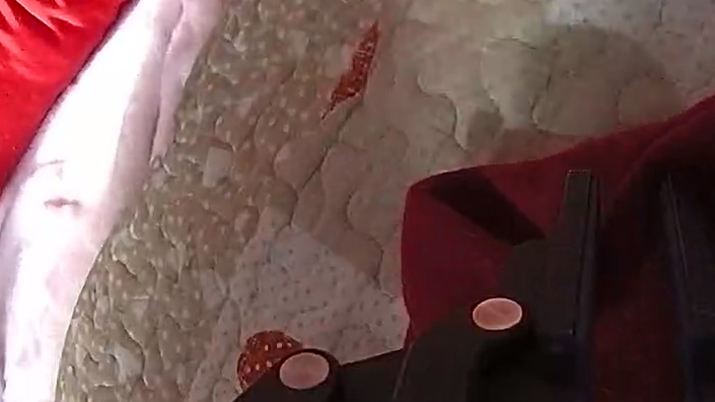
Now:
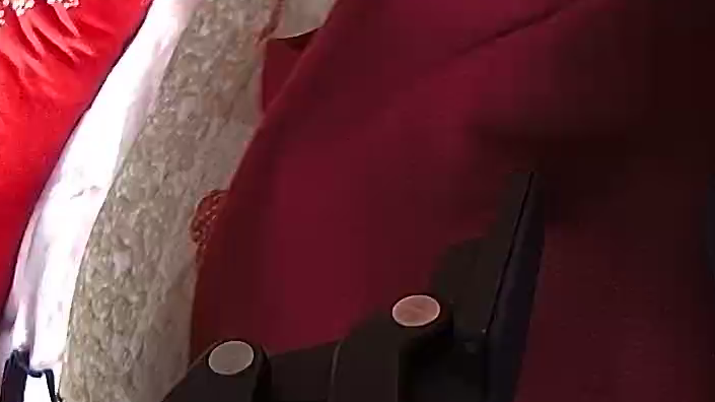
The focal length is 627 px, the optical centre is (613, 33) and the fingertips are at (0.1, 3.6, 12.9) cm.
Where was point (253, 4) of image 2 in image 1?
[320, 27]
